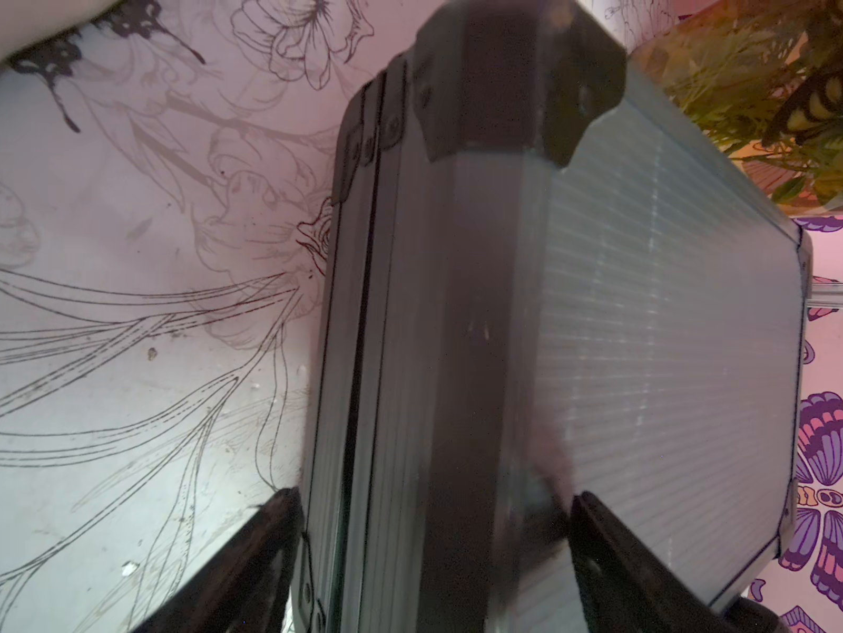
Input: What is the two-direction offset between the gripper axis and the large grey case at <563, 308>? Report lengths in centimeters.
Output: Right: 3.3 centimeters; up: 4.7 centimeters
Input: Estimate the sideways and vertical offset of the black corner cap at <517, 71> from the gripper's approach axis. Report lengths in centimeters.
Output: Right: 1.8 centimeters; up: 9.7 centimeters
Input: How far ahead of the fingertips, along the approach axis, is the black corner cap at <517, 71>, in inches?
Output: 1.3 inches
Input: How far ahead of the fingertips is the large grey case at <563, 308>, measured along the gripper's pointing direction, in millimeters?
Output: 20 millimeters
